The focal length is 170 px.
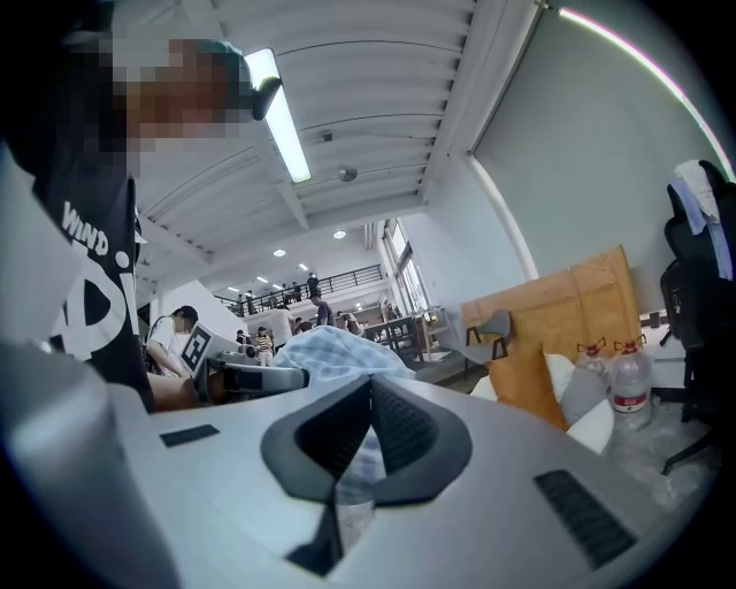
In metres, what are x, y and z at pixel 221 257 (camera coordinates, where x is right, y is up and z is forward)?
(-2.471, 0.575, 2.347)

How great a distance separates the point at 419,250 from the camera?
347.7 cm

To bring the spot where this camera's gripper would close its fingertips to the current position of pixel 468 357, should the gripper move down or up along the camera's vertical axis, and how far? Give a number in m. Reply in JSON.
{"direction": "down", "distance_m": 0.594}

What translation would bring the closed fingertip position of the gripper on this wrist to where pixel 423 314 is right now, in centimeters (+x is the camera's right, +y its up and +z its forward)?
(81.2, -29.1, 240.8)

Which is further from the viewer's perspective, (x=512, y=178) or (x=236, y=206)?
(x=236, y=206)

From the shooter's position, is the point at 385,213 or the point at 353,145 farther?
the point at 385,213

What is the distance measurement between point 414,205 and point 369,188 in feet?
2.630

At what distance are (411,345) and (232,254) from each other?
133.00 inches

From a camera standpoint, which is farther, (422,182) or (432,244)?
(432,244)

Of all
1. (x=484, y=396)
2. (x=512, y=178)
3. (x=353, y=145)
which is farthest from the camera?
(x=353, y=145)

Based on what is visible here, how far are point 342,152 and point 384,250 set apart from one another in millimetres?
3172

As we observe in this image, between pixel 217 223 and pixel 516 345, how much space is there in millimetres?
3938

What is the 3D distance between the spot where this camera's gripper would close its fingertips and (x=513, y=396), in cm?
107.2

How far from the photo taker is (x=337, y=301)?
4750mm

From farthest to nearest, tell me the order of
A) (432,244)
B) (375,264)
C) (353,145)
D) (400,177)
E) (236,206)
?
1. (375,264)
2. (432,244)
3. (400,177)
4. (236,206)
5. (353,145)

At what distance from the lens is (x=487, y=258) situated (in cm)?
170.1

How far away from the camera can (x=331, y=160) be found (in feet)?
5.510

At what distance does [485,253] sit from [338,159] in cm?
197.1

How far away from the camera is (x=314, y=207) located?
7.727ft

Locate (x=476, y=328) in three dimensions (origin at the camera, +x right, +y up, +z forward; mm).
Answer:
(1234, -426, 1802)

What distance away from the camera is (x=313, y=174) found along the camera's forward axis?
5.851 feet

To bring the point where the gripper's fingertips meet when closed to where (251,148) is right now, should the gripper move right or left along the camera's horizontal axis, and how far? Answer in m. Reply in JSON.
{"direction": "left", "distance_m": 1.136}

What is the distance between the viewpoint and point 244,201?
1.759 m

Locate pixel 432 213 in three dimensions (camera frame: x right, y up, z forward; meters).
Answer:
(1.016, 1.260, 2.569)

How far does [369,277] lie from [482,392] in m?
4.130

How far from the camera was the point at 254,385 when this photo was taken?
0.163 meters

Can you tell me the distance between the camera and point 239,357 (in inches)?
8.06
